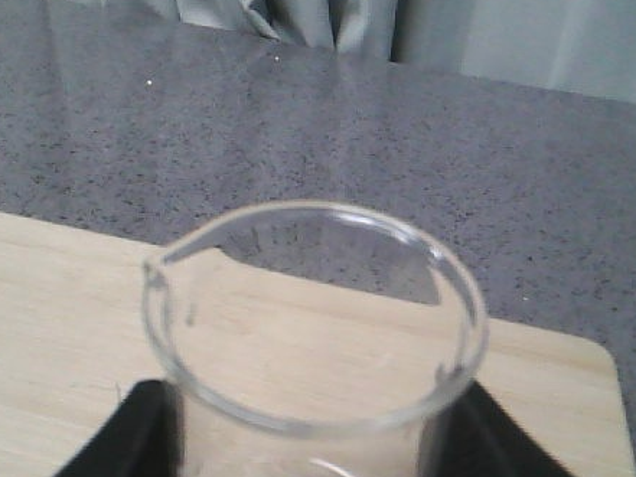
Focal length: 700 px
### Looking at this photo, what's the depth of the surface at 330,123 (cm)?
39.6 centimeters

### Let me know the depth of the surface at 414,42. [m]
0.523 meters

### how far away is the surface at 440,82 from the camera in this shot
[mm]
480 millimeters

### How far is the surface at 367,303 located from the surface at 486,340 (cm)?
3.1 centimeters

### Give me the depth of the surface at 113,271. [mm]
220 millimeters

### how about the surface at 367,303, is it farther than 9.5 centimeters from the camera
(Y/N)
Y

